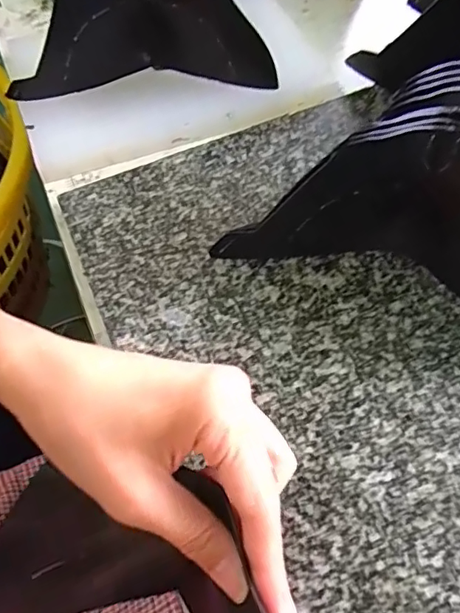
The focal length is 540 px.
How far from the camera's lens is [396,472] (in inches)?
13.54

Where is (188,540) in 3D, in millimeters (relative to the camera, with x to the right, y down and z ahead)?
(-16, 91, 228)

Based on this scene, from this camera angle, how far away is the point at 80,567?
0.887 ft

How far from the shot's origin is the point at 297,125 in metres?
0.49

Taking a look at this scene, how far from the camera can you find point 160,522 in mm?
224

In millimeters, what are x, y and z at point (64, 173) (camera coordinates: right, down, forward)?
(-151, -122, 480)

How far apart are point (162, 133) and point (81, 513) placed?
0.34 metres

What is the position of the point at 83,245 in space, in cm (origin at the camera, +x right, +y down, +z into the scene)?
(-11.7, -5.0, 42.8)

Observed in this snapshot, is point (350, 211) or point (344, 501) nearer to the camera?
point (344, 501)

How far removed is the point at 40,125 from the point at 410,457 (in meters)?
0.42

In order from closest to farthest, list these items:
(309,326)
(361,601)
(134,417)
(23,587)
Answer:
(134,417), (23,587), (361,601), (309,326)

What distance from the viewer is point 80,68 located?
48.3 centimetres

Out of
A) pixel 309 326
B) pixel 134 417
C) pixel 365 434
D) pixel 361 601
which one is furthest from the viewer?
pixel 309 326

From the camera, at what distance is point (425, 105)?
1.078ft

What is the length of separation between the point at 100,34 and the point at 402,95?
283 mm

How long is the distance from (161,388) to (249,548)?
68mm

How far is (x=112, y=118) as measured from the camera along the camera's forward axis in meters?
0.50

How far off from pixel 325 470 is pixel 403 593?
2.83 inches

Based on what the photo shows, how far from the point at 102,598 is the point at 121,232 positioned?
0.811 feet

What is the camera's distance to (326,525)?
33.1 centimetres

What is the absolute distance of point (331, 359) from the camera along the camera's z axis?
378 millimetres

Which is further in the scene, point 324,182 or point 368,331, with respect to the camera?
point 368,331

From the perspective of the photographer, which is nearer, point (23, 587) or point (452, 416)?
point (23, 587)
